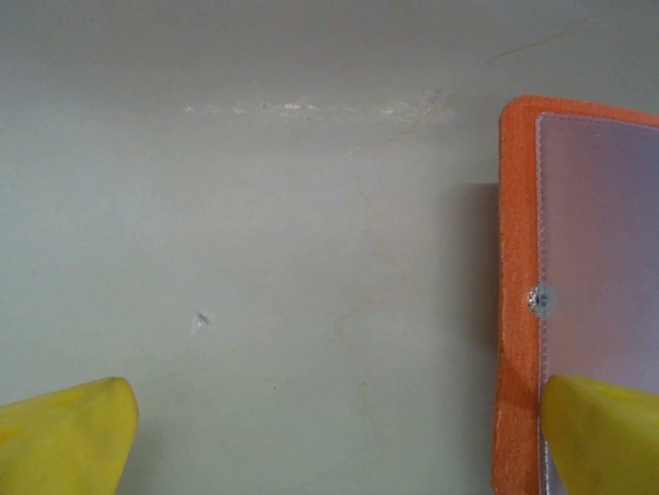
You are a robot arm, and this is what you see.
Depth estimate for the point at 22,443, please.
6.4 cm or so.
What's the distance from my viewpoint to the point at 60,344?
The depth is 11.6 cm.
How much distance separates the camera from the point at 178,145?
Looks like 12.6 cm.
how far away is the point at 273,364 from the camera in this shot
I'd estimate 11.7 cm.
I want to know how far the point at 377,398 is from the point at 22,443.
~8.2 cm
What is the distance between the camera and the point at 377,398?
Approximately 11.6 cm.
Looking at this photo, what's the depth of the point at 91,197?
Roughly 12.3 cm.
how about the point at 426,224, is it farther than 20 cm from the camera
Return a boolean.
False
